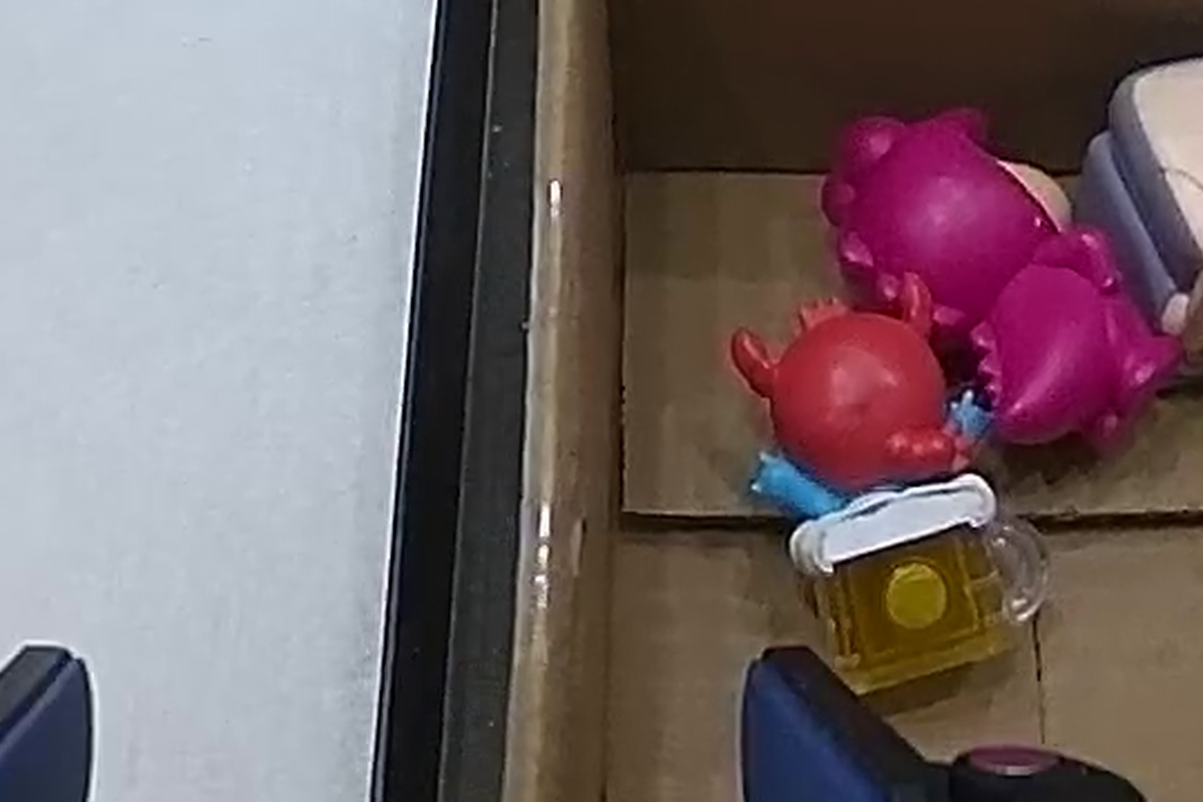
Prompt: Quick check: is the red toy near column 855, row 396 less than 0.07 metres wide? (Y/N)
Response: Y

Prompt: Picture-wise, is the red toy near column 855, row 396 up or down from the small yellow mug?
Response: up

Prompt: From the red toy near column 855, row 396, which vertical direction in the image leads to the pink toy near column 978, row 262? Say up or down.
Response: up

